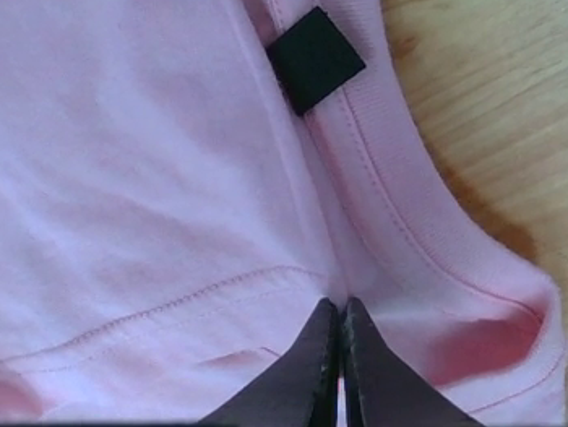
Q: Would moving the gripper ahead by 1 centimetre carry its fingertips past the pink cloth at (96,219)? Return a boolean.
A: False
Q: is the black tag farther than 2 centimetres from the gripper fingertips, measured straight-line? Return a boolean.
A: True
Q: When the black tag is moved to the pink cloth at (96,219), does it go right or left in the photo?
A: left
